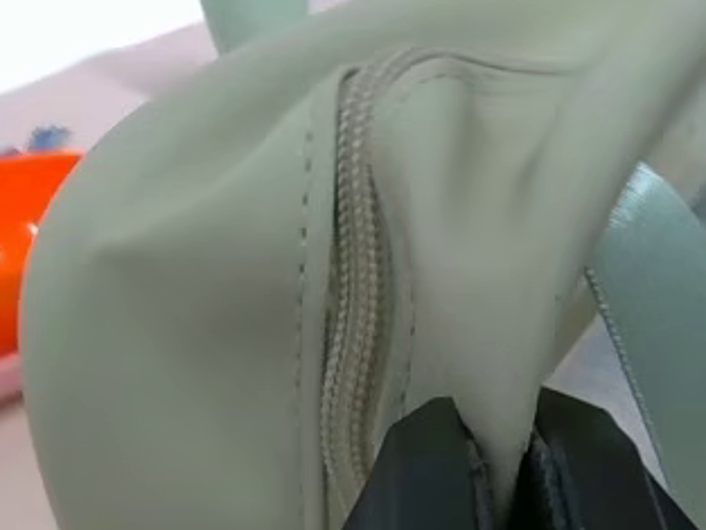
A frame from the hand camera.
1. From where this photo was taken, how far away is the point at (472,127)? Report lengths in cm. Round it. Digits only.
11
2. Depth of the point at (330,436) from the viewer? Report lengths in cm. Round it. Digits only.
11
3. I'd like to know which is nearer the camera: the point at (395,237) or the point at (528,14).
point at (395,237)
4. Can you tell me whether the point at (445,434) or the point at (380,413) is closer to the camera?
point at (445,434)
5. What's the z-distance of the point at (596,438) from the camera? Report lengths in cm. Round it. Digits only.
7
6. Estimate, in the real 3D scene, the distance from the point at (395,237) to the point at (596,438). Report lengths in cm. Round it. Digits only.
4
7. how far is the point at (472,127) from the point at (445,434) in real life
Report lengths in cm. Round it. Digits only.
4
